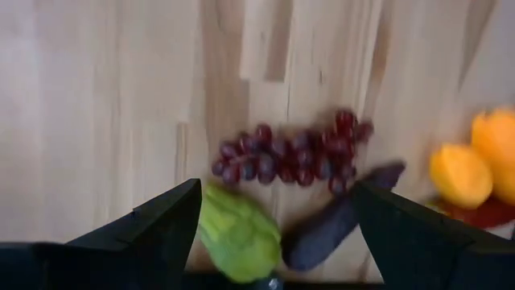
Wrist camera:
Question: In 3D, how far are the fingertips from the fruit seen at x=460, y=172?
(1) 14 centimetres
(2) 24 centimetres
(3) 40 centimetres
Answer: (2) 24 centimetres

